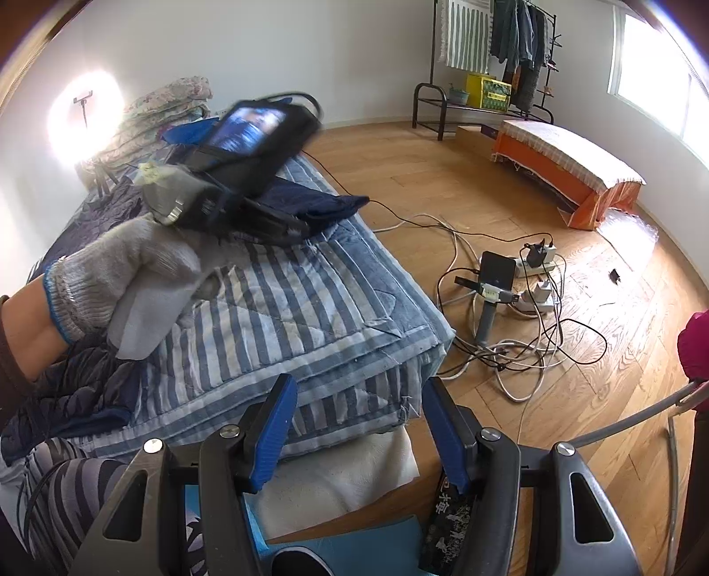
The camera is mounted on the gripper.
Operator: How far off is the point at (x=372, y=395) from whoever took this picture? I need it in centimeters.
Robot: 24.9
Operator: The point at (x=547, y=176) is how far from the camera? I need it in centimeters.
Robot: 104.7
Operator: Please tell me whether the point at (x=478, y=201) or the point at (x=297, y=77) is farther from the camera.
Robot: point at (x=297, y=77)
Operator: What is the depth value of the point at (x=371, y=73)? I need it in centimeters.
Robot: 144.7
